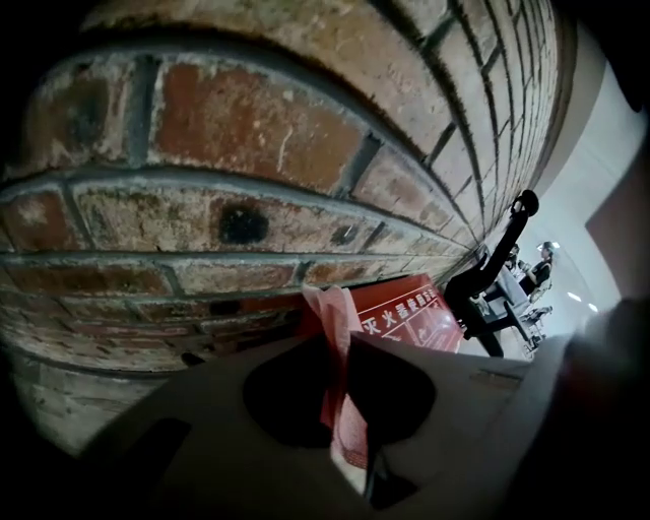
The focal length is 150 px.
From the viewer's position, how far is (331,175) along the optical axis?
9.2 centimetres

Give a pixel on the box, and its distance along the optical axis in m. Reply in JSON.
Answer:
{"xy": [411, 318], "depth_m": 0.223}

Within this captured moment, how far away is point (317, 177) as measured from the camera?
0.089m

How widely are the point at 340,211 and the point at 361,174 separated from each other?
0.033m

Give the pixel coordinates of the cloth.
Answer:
(335, 350)

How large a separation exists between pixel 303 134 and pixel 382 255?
18.9 cm

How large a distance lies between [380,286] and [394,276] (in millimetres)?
126

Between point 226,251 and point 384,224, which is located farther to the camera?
point 384,224

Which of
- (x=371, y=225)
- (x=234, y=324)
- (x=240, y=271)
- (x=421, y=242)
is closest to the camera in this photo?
(x=240, y=271)

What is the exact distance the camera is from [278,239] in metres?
0.115

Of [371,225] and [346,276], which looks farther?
[346,276]

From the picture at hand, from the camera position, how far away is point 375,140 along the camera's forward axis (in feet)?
0.271

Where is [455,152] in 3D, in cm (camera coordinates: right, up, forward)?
(13.3, 11.1, 11.3)

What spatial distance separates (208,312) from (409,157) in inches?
9.99

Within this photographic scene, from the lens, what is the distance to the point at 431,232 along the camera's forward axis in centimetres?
23.9

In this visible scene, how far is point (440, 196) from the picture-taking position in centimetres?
16.4

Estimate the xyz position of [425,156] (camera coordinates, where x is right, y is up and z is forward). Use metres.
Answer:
(0.084, 0.089, 0.106)

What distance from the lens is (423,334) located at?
0.212 metres

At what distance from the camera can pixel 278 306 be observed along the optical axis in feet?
0.670
